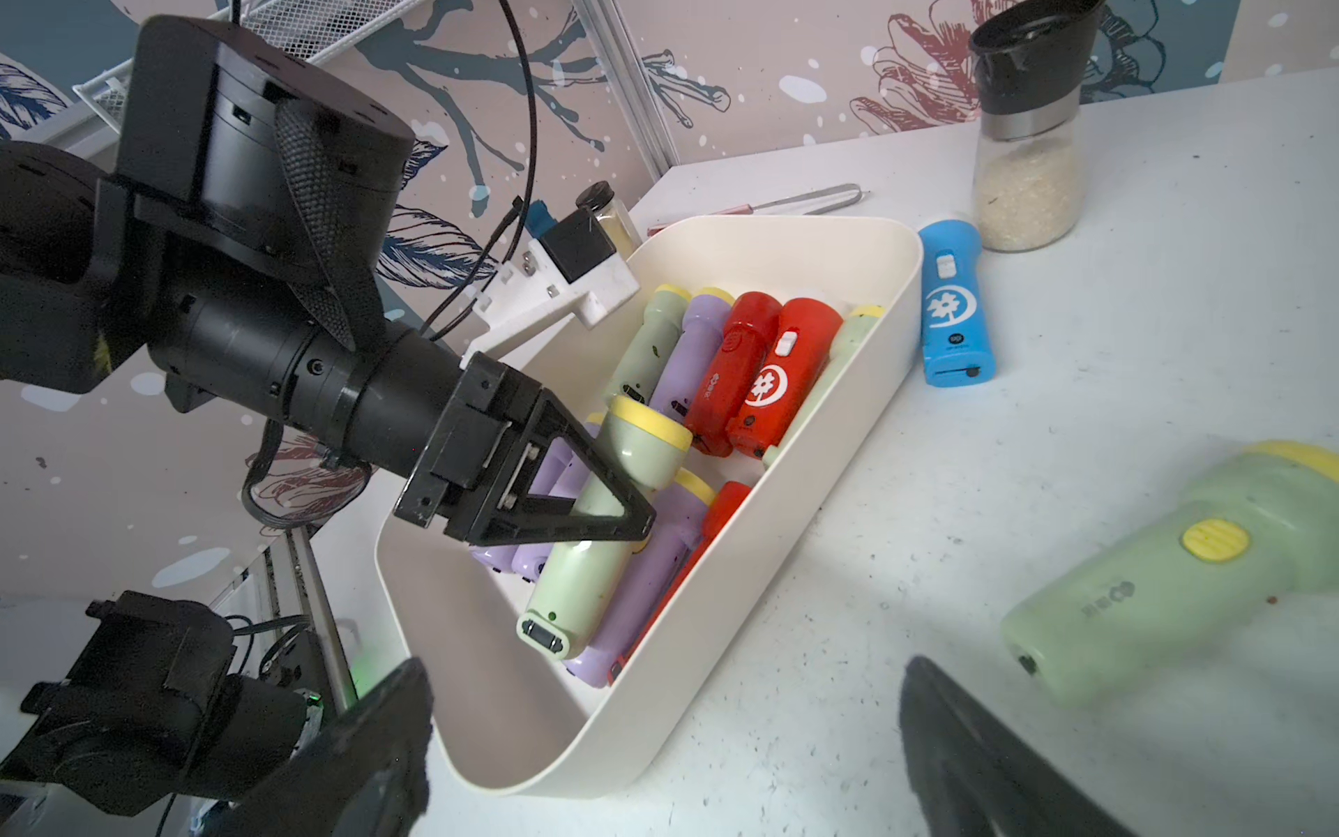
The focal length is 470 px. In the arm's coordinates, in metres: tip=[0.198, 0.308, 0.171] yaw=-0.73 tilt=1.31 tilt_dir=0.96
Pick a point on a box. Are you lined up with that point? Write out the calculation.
Box: pixel (537, 734)
Going straight down, the gripper lands at: (828, 824)
Error right in the image ≈ -0.142 m
Error up in the image ≈ 0.040 m
Image right, in the arm's axes = (cos(yaw), sin(yaw)) = (cos(-0.73), sin(-0.73)) = (0.745, -0.667)
Image up, in the arm's axes = (-sin(yaw), cos(yaw)) = (0.667, 0.745)
Move = error right × image right + error up × image up = -0.142 × (0.745, -0.667) + 0.040 × (0.667, 0.745) = (-0.079, 0.125) m
Target = tip + move = (0.198, 0.308) + (-0.079, 0.125) = (0.119, 0.433) m
Length of the move = √((-0.079)² + 0.125²) = 0.148 m
Lined up (within 0.02 m)? 0.148 ≥ 0.02, so no
